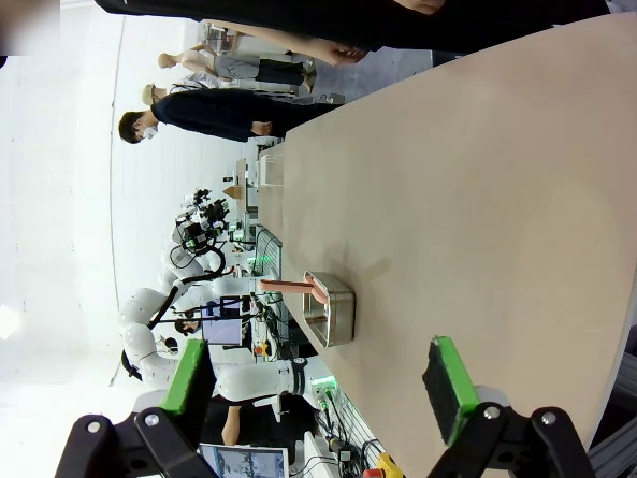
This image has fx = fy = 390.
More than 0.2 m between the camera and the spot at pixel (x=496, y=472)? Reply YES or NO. YES.
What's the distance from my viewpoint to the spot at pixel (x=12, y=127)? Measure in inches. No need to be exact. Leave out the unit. 148
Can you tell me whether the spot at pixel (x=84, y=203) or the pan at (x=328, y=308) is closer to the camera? pan at (x=328, y=308)
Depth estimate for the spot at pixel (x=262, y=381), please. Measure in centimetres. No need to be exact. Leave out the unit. 115
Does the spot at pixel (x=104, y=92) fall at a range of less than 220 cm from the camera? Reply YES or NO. NO.
